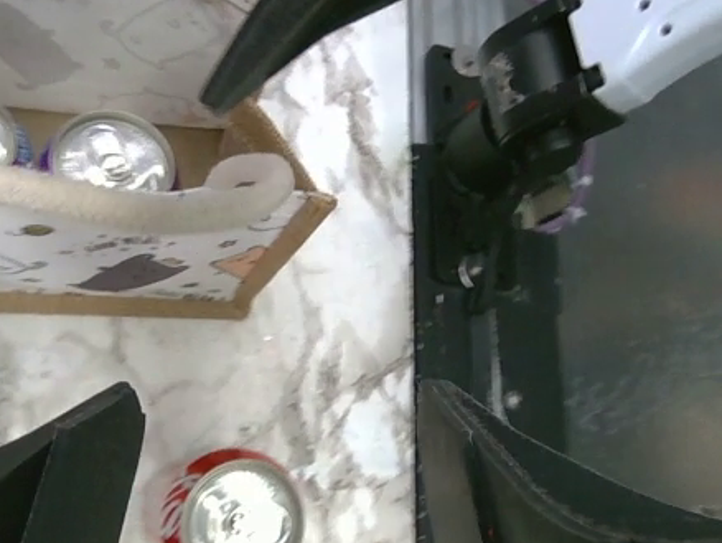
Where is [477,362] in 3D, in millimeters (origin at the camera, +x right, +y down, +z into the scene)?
(83, 66, 473)

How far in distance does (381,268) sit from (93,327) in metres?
0.200

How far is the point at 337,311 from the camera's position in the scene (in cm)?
44.0

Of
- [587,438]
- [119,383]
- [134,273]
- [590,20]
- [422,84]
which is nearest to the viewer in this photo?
[119,383]

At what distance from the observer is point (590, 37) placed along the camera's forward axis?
14.84 inches

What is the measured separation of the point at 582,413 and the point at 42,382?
0.382 m

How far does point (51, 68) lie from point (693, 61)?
0.352 m

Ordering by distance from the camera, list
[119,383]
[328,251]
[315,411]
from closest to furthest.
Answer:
[119,383] → [315,411] → [328,251]

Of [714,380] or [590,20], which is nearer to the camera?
[590,20]

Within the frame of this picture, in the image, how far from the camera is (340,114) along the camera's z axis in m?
0.489

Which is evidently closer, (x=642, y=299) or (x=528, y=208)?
(x=528, y=208)

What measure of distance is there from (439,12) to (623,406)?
1.160 ft

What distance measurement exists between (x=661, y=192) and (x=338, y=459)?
1.293ft

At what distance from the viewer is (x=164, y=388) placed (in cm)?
37.8

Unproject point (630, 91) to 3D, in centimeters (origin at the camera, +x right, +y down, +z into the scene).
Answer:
(14.8, -9.9, 37.5)

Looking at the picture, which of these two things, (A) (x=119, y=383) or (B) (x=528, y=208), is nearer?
(A) (x=119, y=383)

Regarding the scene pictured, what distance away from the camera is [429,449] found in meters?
0.135

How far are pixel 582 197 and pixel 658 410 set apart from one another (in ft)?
0.604

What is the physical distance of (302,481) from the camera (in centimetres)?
39.6

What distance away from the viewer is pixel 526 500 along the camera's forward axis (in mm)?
80

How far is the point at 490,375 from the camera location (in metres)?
0.473

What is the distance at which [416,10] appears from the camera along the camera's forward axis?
21.59 inches

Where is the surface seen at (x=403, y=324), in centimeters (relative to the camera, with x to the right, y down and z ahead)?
(2.9, 3.8, 45.8)
